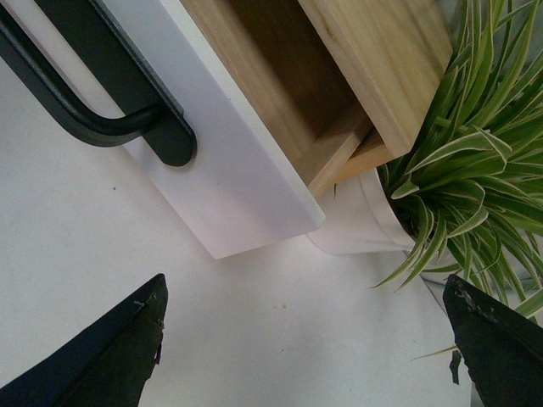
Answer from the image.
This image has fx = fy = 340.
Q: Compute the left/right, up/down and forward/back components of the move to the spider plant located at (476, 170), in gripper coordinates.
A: It's 159mm right, 41mm down and 177mm forward in the gripper's frame.
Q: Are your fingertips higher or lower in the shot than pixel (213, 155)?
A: The fingertips are lower in the shot.
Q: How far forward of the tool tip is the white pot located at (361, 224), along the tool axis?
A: Around 232mm to go.
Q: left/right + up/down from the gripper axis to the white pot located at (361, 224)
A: The alignment correction needed for the white pot located at (361, 224) in the gripper frame is 87mm right and 129mm down.
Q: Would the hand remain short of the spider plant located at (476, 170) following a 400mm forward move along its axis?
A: No
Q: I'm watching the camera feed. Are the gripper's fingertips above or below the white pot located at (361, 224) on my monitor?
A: In the image, the gripper's fingertips are below the white pot located at (361, 224).
